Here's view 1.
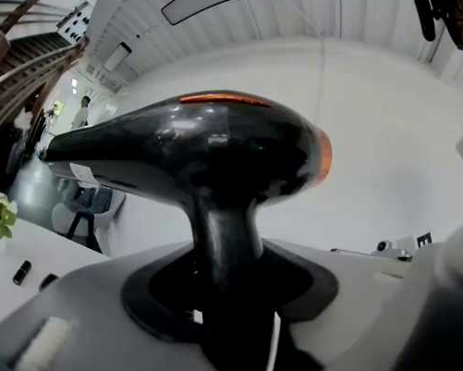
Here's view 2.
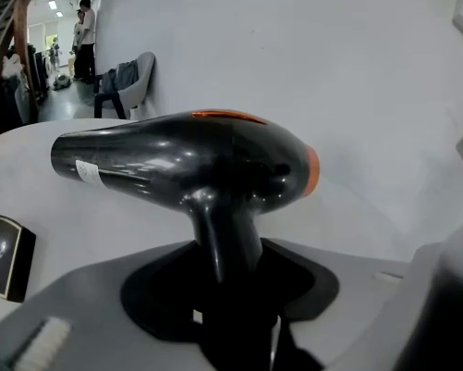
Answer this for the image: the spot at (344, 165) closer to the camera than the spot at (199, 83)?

Yes

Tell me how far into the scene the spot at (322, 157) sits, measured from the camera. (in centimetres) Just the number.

34.8

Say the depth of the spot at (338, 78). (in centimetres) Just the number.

22.8

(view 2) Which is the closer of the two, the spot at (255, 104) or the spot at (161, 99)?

spot at (255, 104)

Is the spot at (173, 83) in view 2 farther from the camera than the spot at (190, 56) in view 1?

No

